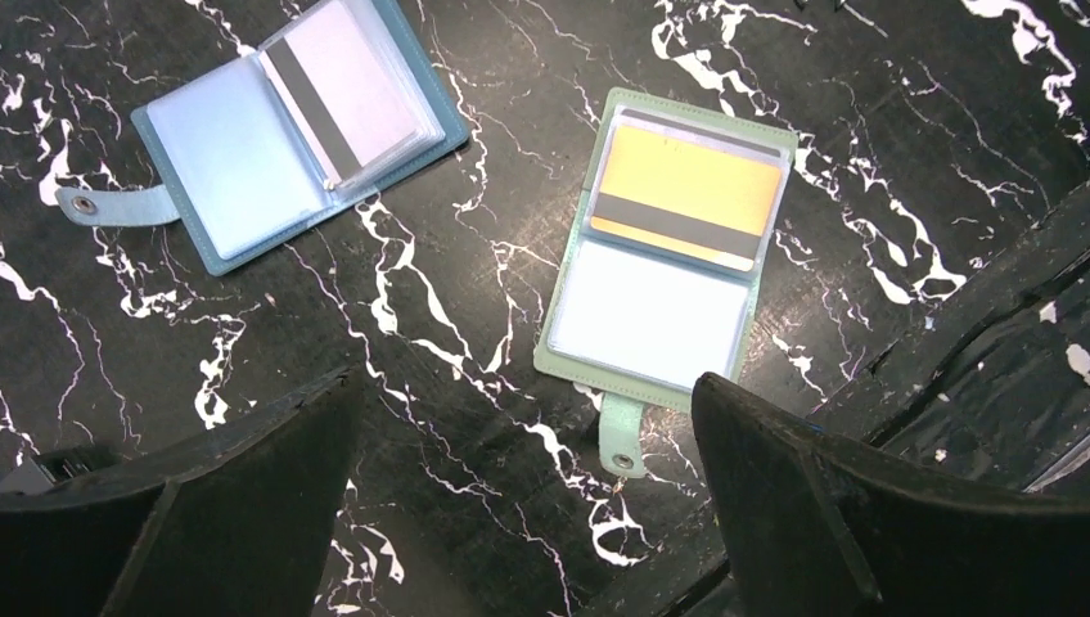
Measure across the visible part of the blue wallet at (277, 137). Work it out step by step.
Actual span ≈ 21.5 cm
Edge pixels: (120, 225), (426, 54)
Span in the image = √((426 − 120)² + (225 − 54)²) = 351 px
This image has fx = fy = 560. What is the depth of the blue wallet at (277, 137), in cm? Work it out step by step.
Depth = focal length × actual span ÷ span in the image = 560 × 21.5 ÷ 351 = 34.3 cm
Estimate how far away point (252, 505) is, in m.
0.091
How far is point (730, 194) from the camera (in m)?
0.321
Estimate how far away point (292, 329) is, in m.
0.324
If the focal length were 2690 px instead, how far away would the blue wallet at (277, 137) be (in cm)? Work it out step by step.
Depth = focal length × actual span ÷ span in the image = 2690 × 21.5 ÷ 351 = 164.8 cm
